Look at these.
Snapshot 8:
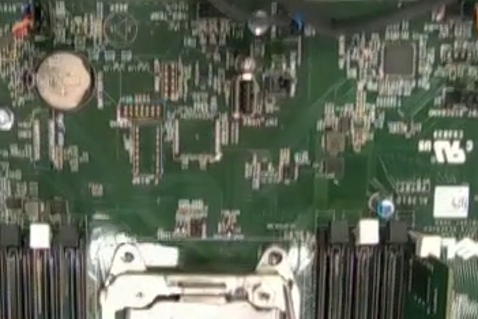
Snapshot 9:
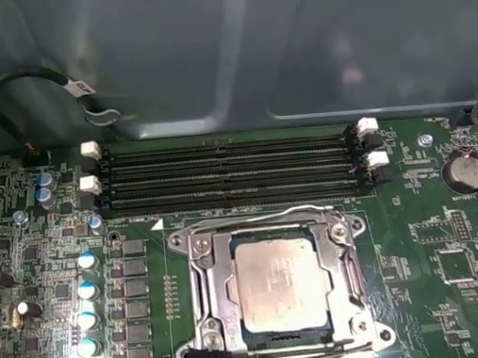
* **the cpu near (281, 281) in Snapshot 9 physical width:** 4.3 cm
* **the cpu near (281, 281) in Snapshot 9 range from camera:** 18.0 cm
